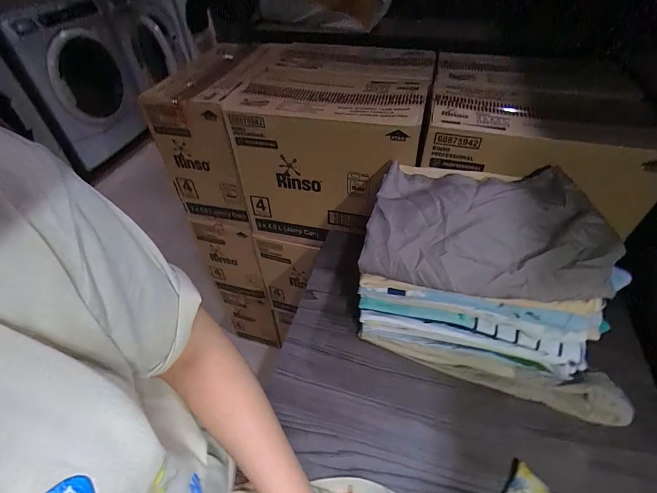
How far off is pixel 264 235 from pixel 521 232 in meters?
0.618

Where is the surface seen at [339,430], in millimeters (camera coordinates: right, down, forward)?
(17, 277, 510)

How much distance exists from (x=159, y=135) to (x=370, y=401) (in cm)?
72.9

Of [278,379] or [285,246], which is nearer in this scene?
[278,379]

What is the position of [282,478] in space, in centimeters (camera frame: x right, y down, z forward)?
(-4.6, 23.2, 33.9)

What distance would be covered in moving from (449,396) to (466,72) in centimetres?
68.5

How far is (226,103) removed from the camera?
26.53 inches

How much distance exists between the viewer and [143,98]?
28.49 inches

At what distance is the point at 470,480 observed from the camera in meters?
0.461

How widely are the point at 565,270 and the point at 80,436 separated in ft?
1.641

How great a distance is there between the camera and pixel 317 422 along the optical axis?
0.517m

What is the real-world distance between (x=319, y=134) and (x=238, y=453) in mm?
531

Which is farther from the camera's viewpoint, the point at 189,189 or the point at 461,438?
the point at 189,189

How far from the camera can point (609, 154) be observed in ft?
1.783

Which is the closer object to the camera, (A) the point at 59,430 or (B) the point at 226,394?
(A) the point at 59,430

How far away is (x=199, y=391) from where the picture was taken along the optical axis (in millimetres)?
338

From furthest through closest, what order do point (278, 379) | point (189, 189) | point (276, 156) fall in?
point (189, 189) > point (276, 156) > point (278, 379)

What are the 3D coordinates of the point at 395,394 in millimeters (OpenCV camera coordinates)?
(108, 237, 545)

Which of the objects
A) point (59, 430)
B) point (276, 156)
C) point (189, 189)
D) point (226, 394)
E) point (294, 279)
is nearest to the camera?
point (59, 430)

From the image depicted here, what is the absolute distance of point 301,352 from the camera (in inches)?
23.54

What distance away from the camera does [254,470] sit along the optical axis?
338mm

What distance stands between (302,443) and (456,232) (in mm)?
378

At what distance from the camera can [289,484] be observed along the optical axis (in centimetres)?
34.1
